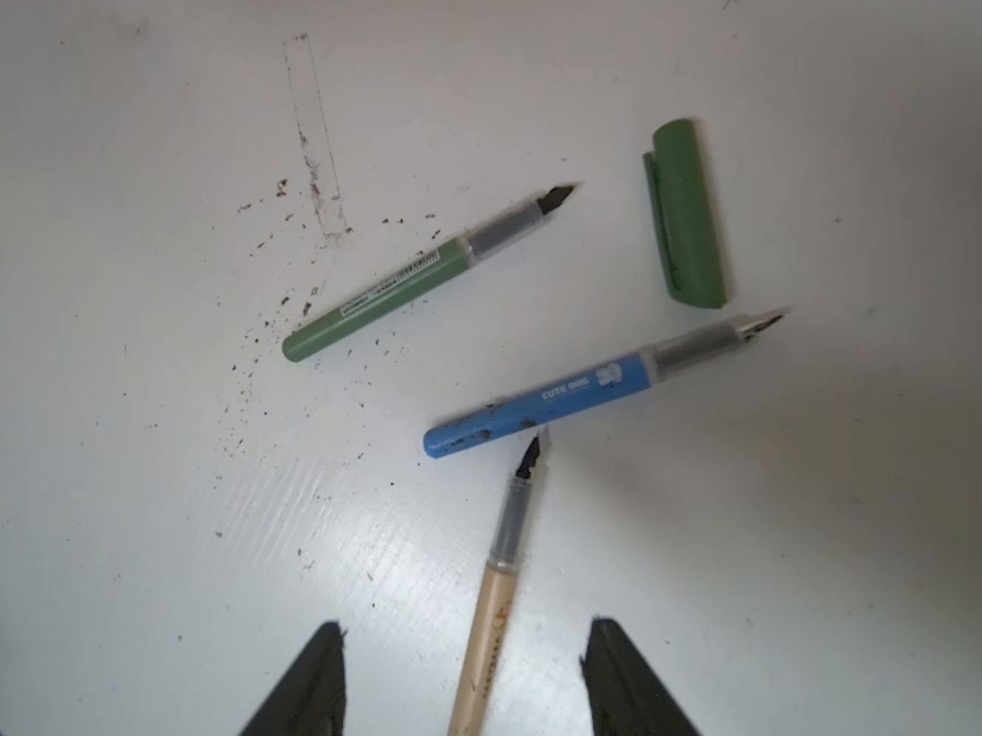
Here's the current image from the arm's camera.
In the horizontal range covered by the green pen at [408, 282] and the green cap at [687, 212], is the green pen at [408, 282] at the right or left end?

left

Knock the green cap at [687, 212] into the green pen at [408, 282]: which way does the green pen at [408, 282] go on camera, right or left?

left

